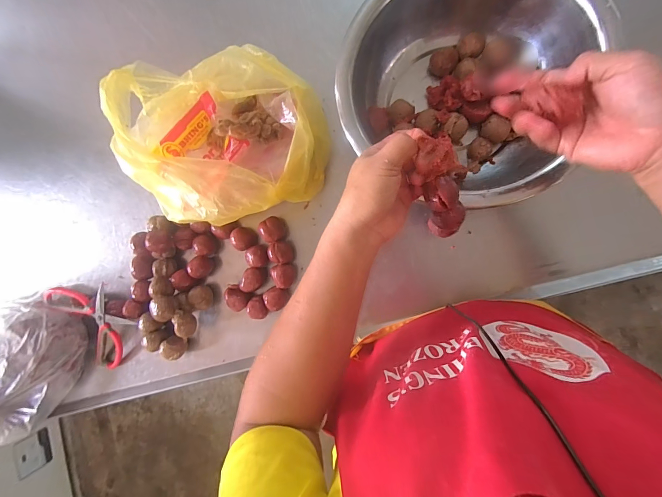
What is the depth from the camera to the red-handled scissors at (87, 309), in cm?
49.9
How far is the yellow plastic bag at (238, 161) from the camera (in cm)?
43.2
